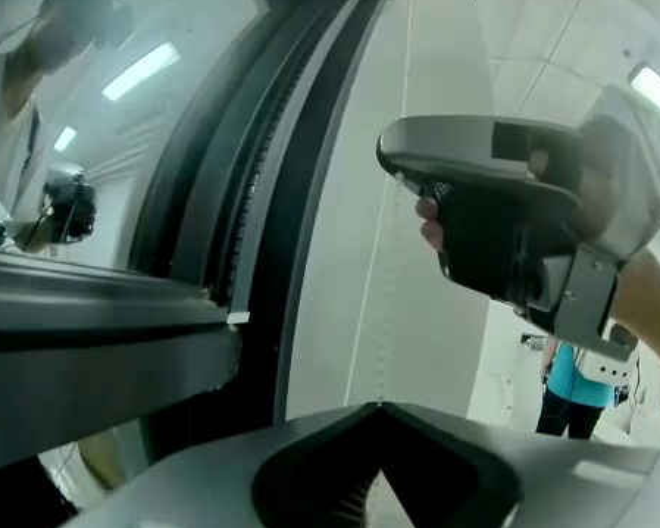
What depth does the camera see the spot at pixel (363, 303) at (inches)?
About 10.0 inches
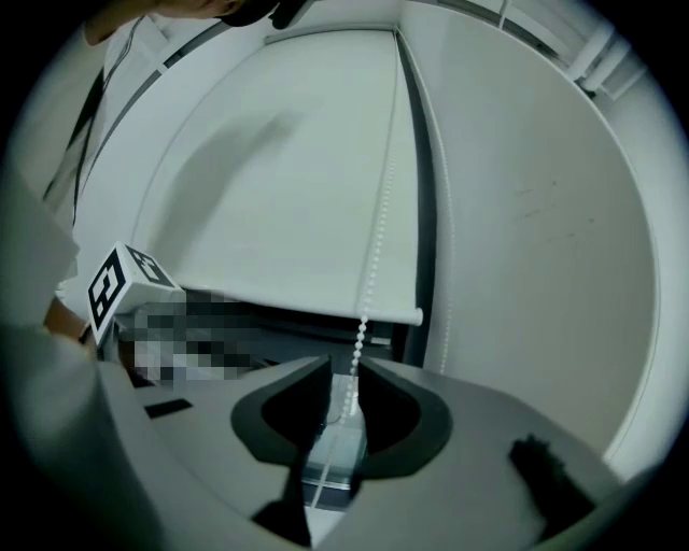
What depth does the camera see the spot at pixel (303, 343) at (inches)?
About 11.1 inches
